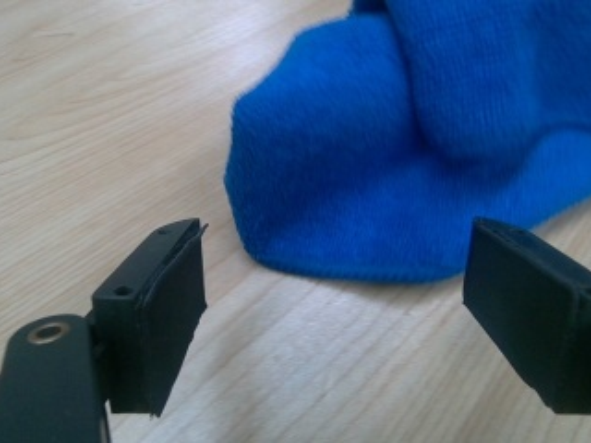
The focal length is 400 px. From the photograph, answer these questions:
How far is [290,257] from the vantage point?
5.26 inches

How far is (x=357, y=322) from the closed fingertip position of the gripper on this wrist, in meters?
0.030

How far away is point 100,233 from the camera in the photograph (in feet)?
0.481

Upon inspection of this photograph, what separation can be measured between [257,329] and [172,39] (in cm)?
15.8

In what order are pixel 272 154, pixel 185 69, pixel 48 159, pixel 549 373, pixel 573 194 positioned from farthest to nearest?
pixel 185 69 > pixel 48 159 > pixel 573 194 > pixel 272 154 > pixel 549 373

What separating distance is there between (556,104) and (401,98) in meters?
0.066

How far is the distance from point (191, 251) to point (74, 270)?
0.077 meters

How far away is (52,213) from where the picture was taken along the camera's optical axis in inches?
5.99

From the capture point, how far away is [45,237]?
147 millimetres

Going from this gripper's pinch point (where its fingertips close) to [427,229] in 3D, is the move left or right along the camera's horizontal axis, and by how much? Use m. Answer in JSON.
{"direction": "right", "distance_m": 0.034}

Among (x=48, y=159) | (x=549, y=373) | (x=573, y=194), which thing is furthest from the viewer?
(x=48, y=159)

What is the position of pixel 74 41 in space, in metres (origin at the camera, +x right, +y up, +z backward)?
(-0.115, 0.094, -0.207)

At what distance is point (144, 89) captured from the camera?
0.610ft

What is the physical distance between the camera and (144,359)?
67 millimetres

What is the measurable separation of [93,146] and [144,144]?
0.022 metres

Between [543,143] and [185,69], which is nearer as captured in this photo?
[543,143]

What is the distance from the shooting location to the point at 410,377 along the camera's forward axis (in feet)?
0.386

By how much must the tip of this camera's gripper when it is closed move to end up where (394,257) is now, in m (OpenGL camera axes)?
(0.023, -0.004, -0.015)

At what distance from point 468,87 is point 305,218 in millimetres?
63

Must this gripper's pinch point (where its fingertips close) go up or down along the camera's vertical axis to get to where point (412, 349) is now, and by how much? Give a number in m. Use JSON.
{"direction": "down", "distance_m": 0.032}

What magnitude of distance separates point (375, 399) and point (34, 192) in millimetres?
148

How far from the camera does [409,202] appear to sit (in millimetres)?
133

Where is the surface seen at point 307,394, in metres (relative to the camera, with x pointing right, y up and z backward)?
(0.003, -0.050, -0.116)

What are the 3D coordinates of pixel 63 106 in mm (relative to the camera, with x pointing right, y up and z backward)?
(-106, 53, -182)

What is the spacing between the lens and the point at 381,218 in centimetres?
13.2

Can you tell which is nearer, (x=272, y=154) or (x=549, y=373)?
(x=549, y=373)

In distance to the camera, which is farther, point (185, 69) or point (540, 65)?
point (185, 69)
